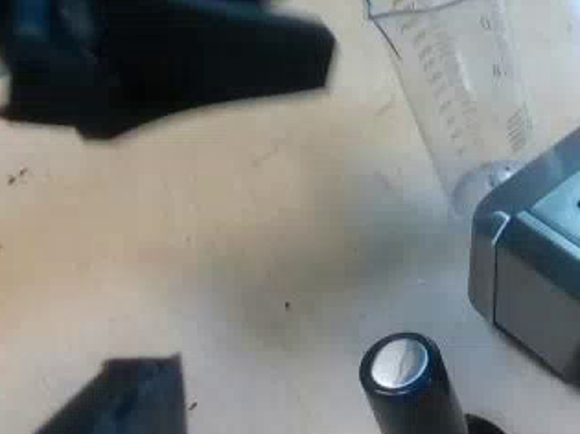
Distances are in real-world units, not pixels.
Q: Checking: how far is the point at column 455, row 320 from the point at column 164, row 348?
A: Looks like 0.119m.
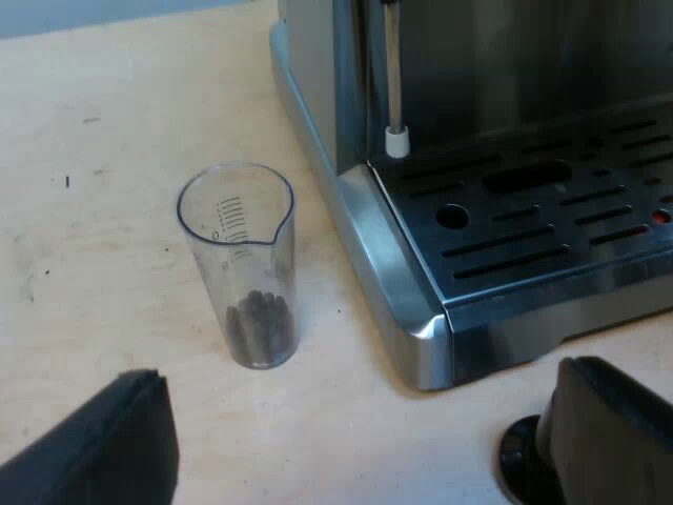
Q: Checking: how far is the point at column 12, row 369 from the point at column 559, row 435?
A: Looks like 0.330m.
